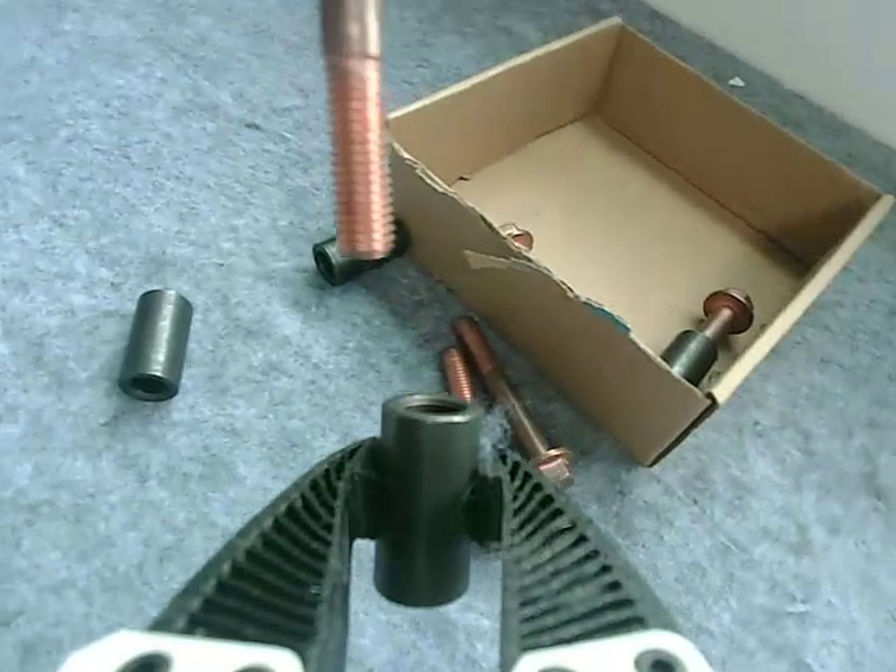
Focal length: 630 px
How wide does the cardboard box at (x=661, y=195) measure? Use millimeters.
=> approx. 152 millimeters
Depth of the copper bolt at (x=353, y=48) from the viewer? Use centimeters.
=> approx. 9.0 centimeters
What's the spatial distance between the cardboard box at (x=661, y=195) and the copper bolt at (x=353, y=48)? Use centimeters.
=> approx. 25.5 centimeters
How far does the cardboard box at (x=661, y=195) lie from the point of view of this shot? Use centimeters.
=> approx. 31.6 centimeters
